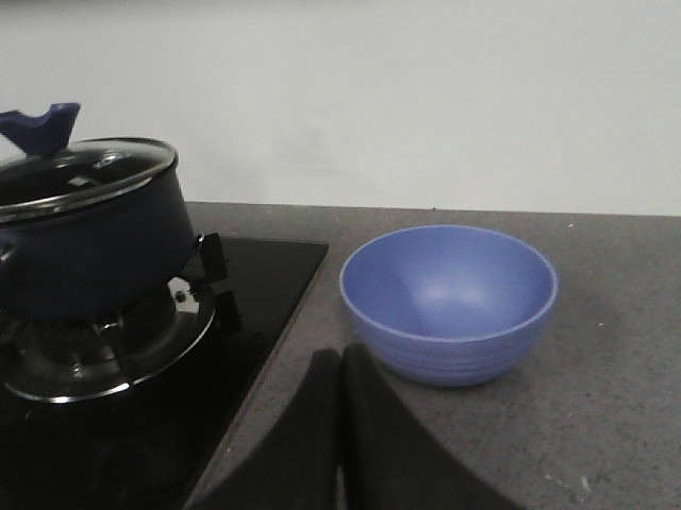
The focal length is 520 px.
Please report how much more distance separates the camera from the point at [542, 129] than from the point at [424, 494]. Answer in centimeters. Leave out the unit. 49.4
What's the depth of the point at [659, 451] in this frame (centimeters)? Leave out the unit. 31.2
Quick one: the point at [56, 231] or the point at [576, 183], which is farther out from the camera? point at [576, 183]
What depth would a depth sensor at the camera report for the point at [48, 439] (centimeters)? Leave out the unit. 35.9
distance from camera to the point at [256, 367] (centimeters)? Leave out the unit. 40.6
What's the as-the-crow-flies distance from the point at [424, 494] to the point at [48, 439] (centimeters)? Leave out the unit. 37.9
